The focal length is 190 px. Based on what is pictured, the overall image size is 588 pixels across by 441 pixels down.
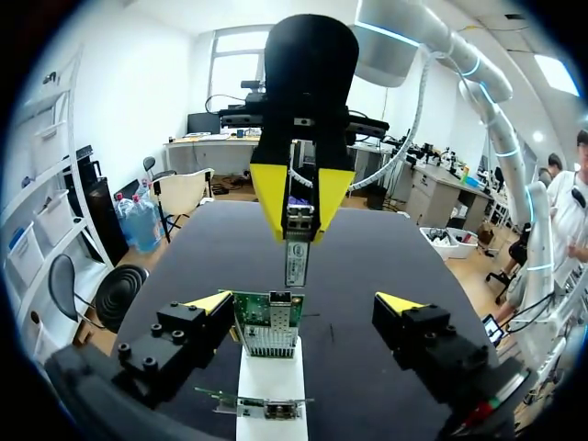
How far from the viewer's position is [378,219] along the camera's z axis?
22.60 inches

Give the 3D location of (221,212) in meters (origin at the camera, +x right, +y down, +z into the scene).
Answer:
(-0.228, -0.034, 0.511)

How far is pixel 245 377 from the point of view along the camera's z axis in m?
0.175

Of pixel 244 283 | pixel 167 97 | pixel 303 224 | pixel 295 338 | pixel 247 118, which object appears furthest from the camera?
pixel 167 97

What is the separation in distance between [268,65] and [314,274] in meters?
0.331

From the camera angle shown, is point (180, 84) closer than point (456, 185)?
No

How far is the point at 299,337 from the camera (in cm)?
23.9

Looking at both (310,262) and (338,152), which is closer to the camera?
(338,152)

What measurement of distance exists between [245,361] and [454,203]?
2.171 m

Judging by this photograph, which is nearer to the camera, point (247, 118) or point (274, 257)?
point (247, 118)

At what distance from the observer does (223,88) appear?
2.298 metres

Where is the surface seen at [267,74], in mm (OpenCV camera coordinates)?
(-27, -115, 114)

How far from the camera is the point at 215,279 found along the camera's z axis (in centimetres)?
31.3

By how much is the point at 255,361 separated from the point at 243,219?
365 mm

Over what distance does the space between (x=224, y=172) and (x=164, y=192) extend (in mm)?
1886

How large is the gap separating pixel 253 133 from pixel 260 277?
94.65 inches

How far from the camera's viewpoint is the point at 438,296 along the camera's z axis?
31.2 centimetres

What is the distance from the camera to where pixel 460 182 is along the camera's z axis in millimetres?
1576

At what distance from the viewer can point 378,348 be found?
22.8cm

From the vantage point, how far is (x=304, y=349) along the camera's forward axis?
0.227 metres

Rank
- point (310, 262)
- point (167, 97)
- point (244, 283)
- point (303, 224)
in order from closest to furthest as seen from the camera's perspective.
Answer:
point (303, 224)
point (244, 283)
point (310, 262)
point (167, 97)

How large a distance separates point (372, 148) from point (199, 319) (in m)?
2.577

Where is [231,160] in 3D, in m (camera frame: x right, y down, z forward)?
(-1.082, -0.981, 2.696)
